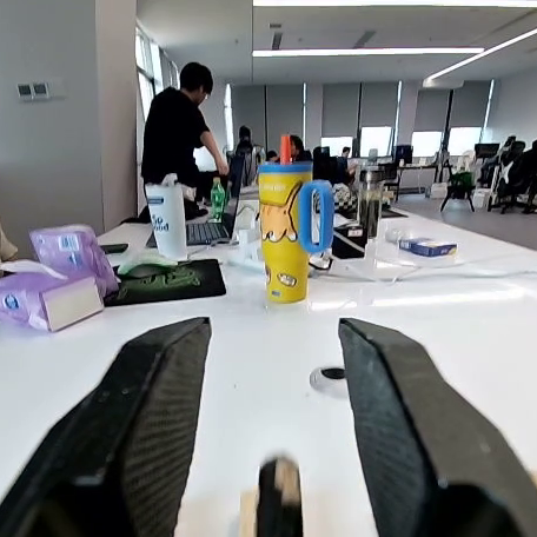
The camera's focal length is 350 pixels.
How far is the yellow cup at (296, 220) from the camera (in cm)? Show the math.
Actual size ≈ 20.9 cm
Edge pixels: (294, 164), (299, 300)
Size in the image = √((299 − 294)² + (300 − 164)²) = 136 px
Distance from the camera = focal length × actual size ÷ size in the image = 350 × 20.9 ÷ 136 = 53.8 cm
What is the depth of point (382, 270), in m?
0.732
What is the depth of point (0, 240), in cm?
95.5
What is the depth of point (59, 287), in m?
0.505
